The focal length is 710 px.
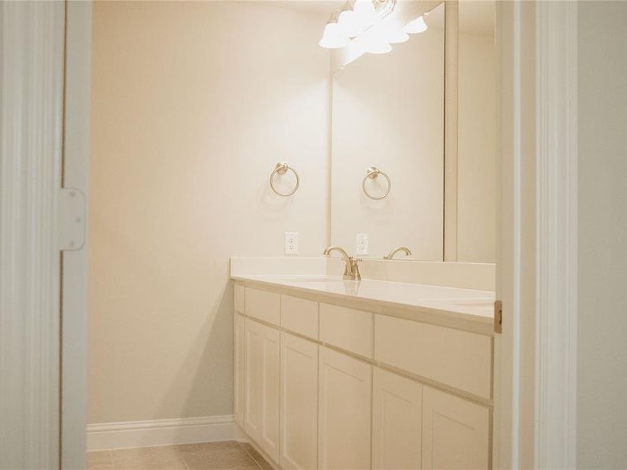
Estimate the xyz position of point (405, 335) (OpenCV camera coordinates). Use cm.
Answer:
(24, 26, 187)

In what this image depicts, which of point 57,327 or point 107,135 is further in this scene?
point 107,135

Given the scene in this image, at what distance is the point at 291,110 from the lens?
12.5ft

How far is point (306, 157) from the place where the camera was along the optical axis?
3.82m

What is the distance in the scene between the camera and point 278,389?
2.93m

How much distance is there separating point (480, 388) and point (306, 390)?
3.86 feet

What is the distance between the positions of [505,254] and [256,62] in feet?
8.91

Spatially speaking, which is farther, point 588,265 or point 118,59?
point 118,59

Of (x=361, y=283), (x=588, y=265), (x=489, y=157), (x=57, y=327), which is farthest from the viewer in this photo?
(x=361, y=283)

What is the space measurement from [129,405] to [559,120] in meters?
2.84

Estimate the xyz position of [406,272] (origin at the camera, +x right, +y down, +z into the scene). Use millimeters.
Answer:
(398, 163, 3054)

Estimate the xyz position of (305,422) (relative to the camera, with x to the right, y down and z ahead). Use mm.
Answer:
(-30, 683, 2599)

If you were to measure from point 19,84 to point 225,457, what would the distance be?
266 centimetres

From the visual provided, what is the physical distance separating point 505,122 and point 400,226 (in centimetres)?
189

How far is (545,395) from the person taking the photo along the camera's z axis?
1224 mm

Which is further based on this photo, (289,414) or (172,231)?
(172,231)

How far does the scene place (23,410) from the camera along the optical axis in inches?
40.3

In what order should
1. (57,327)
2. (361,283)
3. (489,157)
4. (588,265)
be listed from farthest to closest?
(361,283)
(489,157)
(588,265)
(57,327)

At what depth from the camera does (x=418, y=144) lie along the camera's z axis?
120 inches

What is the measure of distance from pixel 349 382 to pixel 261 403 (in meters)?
1.07

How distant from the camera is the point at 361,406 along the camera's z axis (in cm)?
212

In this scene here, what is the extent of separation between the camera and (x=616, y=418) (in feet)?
4.34

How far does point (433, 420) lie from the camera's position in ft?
5.61
